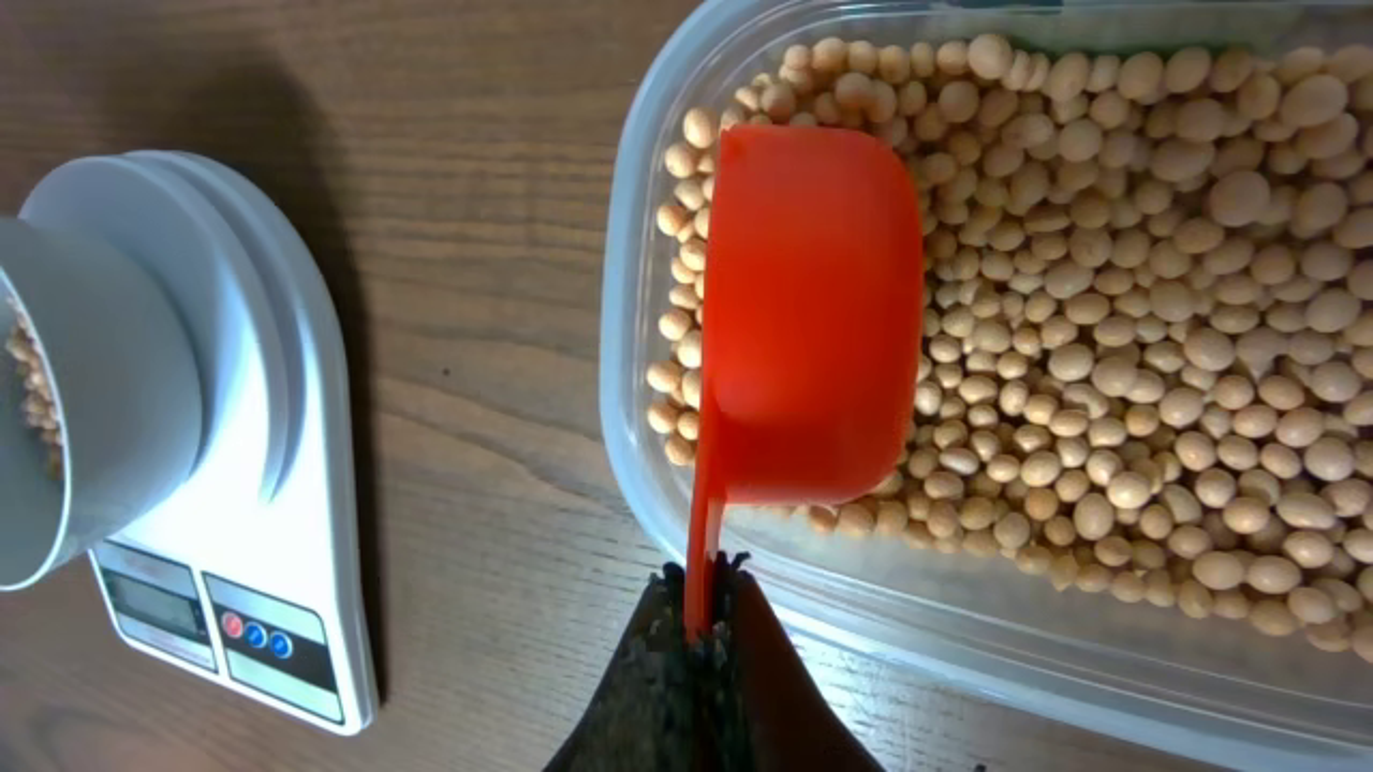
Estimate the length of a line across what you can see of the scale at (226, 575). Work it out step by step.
Physical span ≈ 22.0 cm
Edges: (155, 153), (268, 703)
Apparent span = √((268 − 155)² + (703 − 153)²) = 561 px
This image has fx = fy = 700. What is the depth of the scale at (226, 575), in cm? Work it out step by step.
Depth = focal length × physical span / apparent span = 700 × 22.0 / 561 = 27.5 cm
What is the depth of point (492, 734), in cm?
26.5
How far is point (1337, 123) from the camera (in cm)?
10.2
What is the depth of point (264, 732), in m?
0.321
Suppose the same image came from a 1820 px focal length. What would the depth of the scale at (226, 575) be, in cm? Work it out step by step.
Depth = focal length × physical span / apparent span = 1820 × 22.0 / 561 = 71.4 cm
